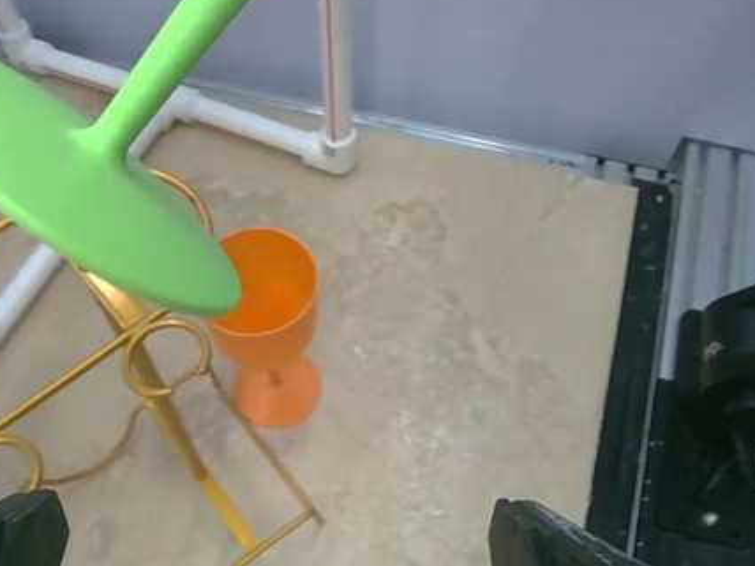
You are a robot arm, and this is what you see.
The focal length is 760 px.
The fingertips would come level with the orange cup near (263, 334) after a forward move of 10.3 inches.
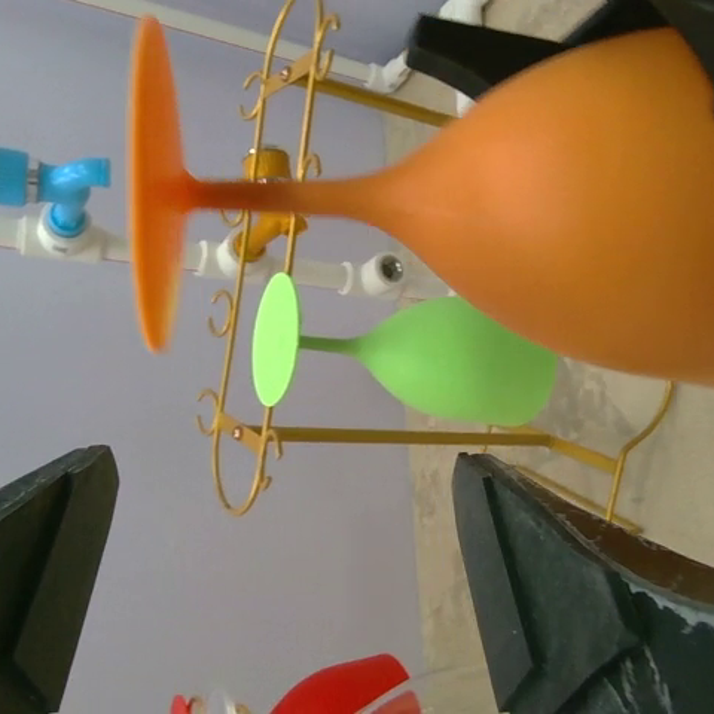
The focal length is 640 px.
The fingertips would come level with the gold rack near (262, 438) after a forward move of 5.5 inches.
